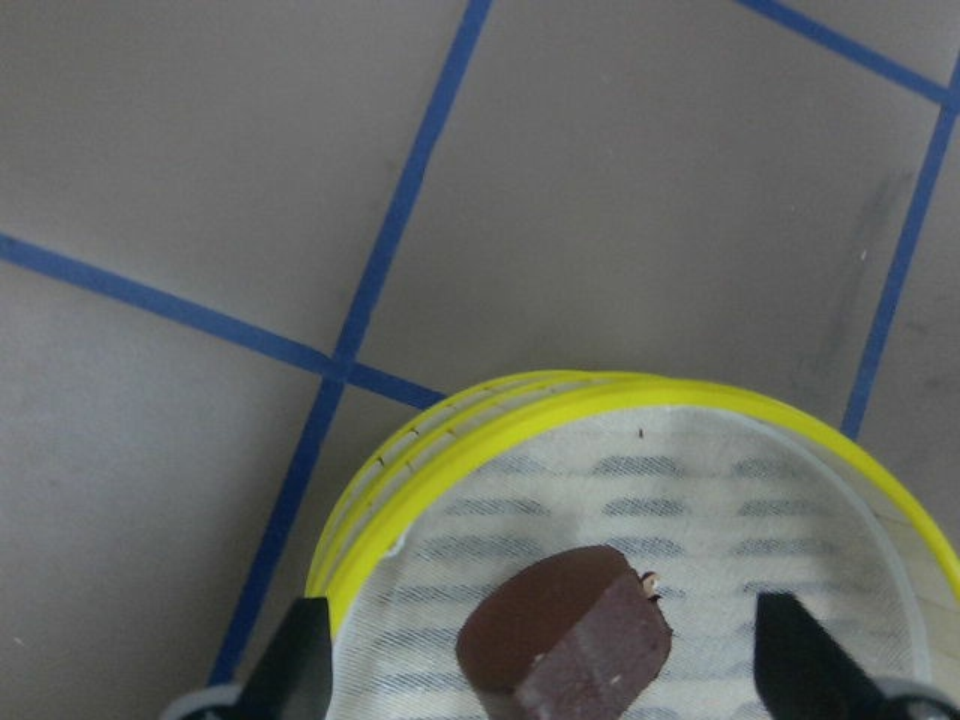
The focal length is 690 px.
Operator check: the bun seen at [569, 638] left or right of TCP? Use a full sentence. Relative to the end effector, the bun seen at [569, 638] falls on the right.
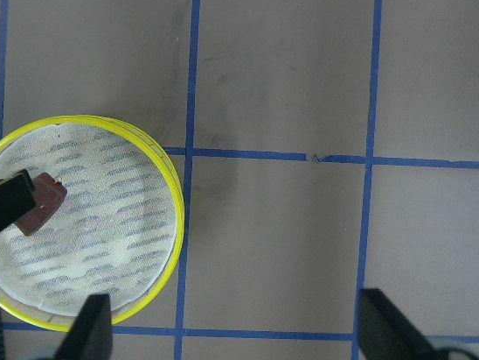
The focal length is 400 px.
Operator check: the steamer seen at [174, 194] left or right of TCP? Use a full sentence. Relative to the end effector, the steamer seen at [174, 194] falls on the left.
